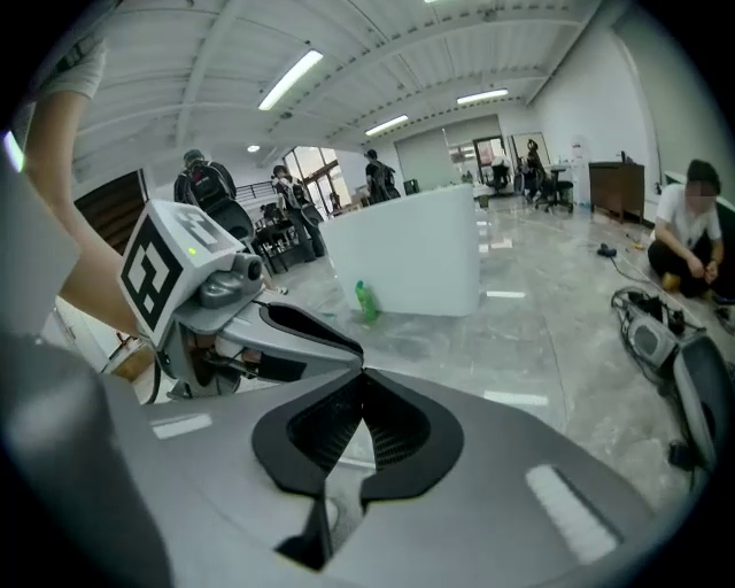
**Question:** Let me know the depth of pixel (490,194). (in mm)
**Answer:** I'd say 4201 millimeters.

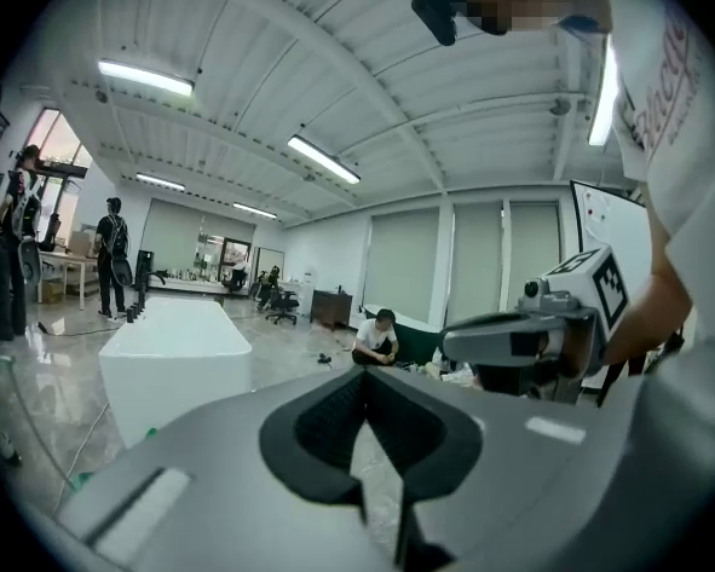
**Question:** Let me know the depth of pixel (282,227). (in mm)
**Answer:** I'd say 5205 millimeters.

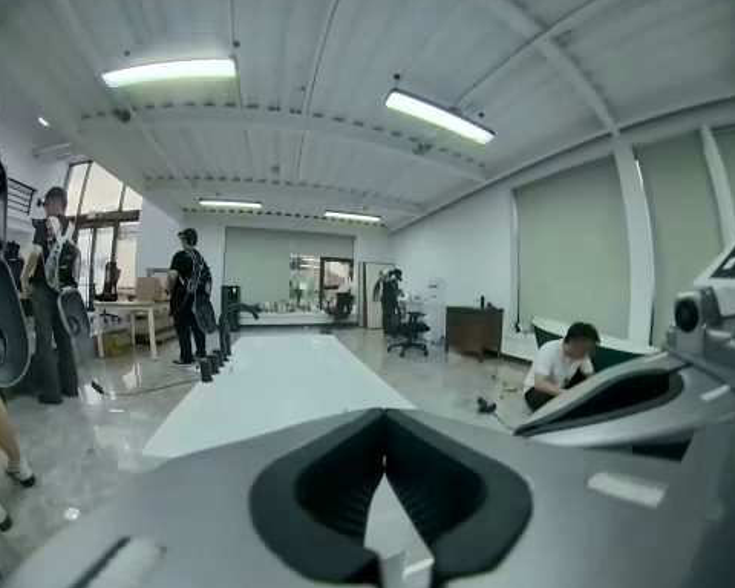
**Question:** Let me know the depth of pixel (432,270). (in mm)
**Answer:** I'd say 4661 millimeters.

